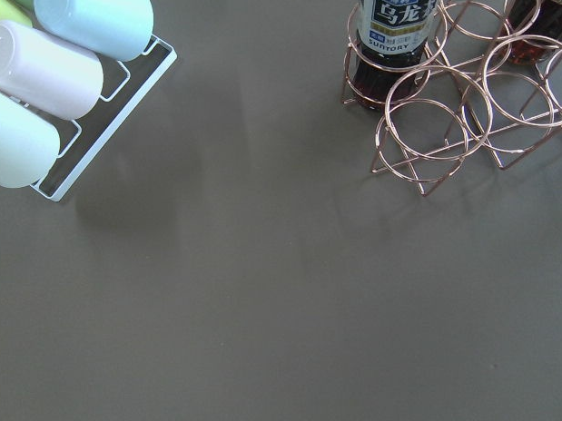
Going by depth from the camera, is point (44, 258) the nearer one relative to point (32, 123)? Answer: No
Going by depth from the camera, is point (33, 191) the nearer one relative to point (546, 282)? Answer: No
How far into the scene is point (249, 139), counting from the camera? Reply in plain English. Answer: It's 491 millimeters away.
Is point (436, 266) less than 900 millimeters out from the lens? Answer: Yes
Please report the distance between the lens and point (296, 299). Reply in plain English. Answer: About 441 millimeters from the camera.
